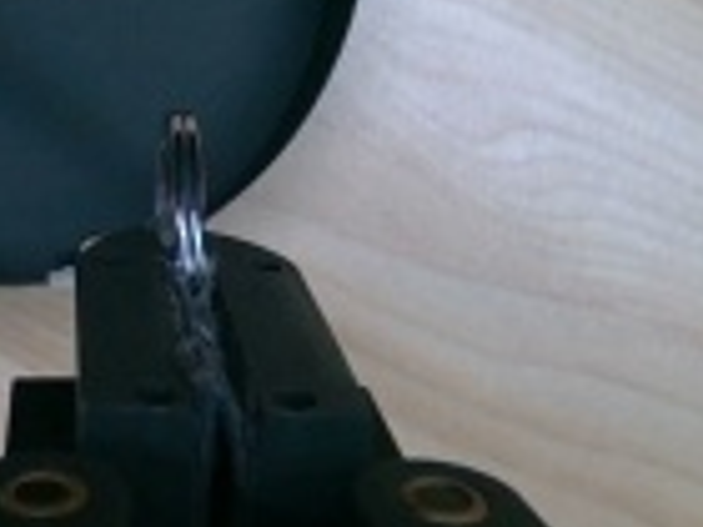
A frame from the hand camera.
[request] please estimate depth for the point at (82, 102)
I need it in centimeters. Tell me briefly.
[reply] Approximately 24.5 cm.
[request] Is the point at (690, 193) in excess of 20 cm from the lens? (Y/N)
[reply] Y
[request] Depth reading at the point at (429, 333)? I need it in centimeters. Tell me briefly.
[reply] About 26.8 cm.
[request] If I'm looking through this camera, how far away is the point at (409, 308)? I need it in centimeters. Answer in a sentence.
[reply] Its depth is about 26.7 cm.
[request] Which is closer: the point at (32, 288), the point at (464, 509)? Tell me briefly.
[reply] Should be the point at (464, 509).
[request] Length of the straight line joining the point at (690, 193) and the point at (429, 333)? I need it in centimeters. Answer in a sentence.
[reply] They're about 7.2 cm apart.
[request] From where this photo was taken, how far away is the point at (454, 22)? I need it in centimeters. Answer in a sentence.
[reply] It's roughly 27.1 cm from the lens.
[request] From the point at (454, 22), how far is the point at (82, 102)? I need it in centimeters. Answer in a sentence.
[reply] The distance is about 9.0 cm.
